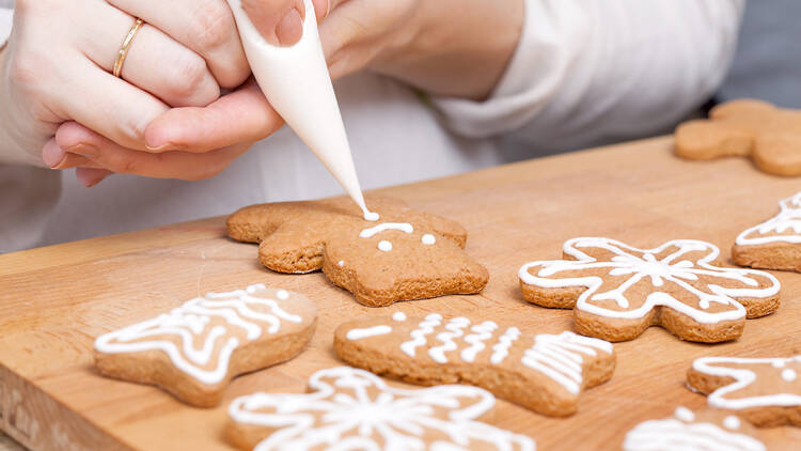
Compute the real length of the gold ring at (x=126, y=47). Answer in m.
0.021 m

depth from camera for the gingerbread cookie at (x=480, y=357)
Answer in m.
0.367 m

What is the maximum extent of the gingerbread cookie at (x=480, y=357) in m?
0.080 m

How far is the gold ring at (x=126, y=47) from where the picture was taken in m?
0.421 m

